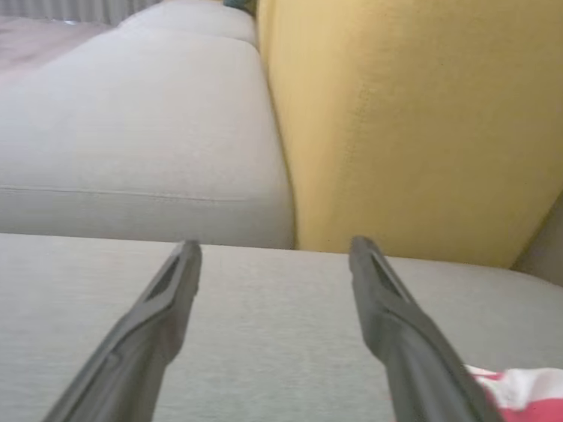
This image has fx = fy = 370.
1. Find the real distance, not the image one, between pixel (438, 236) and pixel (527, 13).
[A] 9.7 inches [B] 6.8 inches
[A] 9.7 inches
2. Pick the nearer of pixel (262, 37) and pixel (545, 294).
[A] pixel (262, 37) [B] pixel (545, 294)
[B] pixel (545, 294)
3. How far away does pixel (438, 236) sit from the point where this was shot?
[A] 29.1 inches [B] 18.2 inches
[B] 18.2 inches
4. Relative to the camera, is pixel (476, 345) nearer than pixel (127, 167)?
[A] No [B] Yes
[B] Yes
